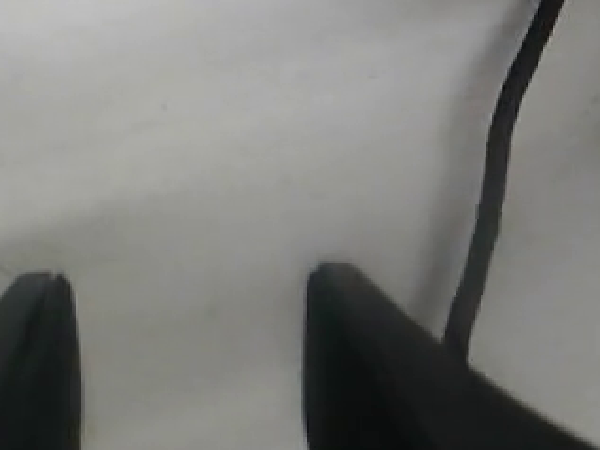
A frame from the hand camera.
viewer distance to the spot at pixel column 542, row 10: 12.2 inches.
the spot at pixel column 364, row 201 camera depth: 11.9 inches.
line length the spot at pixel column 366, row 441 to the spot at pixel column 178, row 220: 7.7 inches.
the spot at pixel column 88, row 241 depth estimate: 10.9 inches.
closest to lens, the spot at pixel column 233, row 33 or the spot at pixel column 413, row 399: The spot at pixel column 413, row 399.
